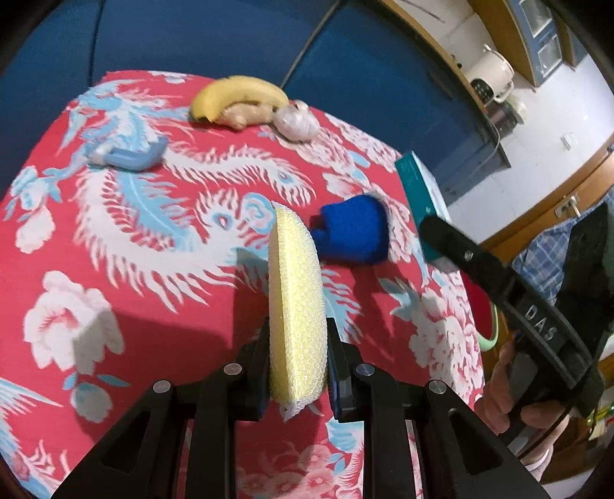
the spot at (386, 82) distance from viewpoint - 0.400 metres
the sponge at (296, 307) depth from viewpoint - 0.083 metres
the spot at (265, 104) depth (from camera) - 0.233 metres
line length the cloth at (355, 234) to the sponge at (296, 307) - 0.108 metres
